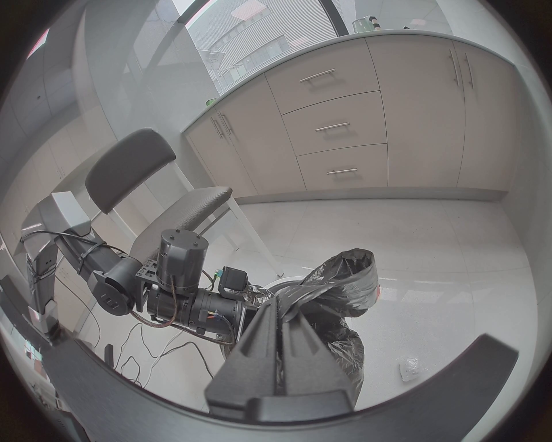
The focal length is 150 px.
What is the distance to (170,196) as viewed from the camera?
90.1 cm

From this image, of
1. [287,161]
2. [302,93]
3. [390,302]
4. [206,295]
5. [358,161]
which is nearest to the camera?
[206,295]

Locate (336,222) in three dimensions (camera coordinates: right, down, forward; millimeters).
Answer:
(320, 9, 755)

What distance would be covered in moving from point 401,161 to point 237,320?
31.93 inches

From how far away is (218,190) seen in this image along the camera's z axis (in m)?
0.39

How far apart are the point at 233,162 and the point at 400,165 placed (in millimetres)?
973

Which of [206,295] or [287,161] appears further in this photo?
[287,161]

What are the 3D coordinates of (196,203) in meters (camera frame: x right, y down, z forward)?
(-0.217, -0.047, 0.372)

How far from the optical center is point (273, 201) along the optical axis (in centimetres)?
115.6

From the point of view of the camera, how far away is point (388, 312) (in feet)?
1.18

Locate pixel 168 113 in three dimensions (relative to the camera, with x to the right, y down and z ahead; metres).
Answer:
(-0.800, -0.802, 0.801)

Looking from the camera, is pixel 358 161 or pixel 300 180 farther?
pixel 300 180

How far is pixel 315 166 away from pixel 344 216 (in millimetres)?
309

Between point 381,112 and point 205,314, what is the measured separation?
2.608 feet

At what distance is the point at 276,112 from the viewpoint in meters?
0.62

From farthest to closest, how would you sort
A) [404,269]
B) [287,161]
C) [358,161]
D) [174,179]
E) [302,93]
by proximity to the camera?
[174,179] > [287,161] > [358,161] > [302,93] > [404,269]

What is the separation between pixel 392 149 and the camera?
50.7 centimetres

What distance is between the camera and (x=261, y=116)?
0.67 metres

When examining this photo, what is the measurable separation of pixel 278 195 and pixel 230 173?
391 millimetres

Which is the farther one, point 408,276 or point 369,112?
point 369,112

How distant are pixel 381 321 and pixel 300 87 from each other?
3.030 ft

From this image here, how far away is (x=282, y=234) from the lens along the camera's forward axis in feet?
2.79

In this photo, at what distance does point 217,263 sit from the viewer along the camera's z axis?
2.835 feet
